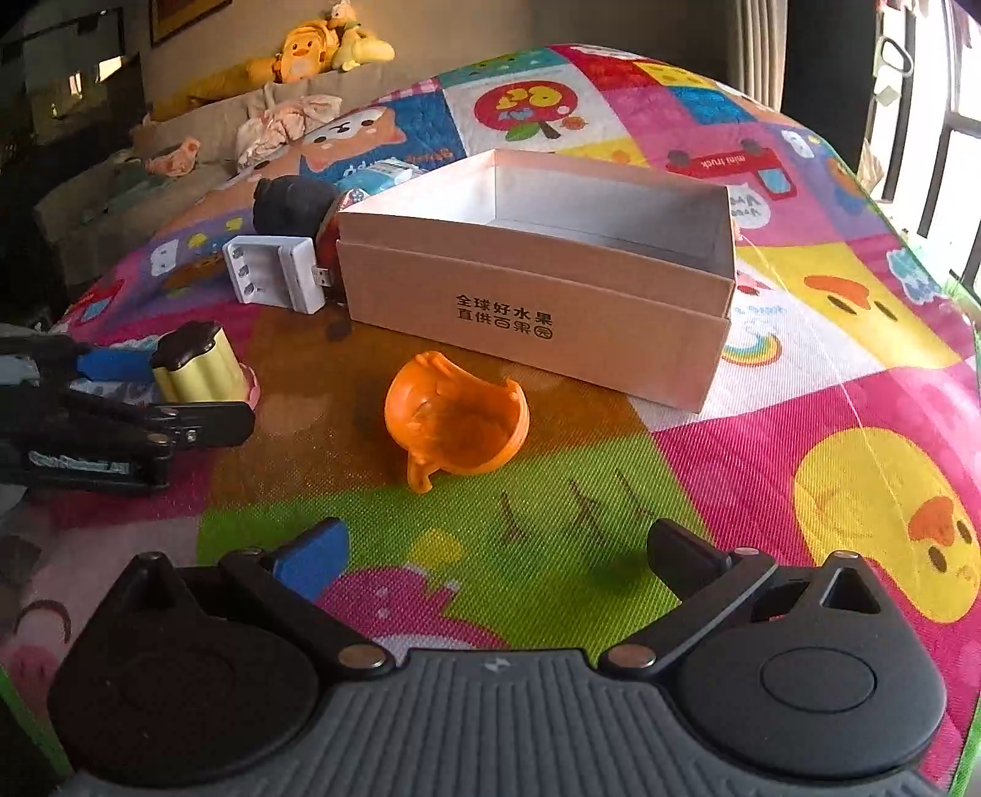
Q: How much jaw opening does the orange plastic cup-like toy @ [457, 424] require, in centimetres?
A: 5.2 cm
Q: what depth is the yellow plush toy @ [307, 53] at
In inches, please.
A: 44.4 in
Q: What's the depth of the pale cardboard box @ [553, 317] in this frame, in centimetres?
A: 19.9 cm
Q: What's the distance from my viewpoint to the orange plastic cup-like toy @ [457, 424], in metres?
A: 0.176 m
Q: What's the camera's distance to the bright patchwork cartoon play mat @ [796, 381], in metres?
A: 0.212 m
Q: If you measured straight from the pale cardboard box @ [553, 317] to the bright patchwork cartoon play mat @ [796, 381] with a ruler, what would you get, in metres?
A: 0.142 m
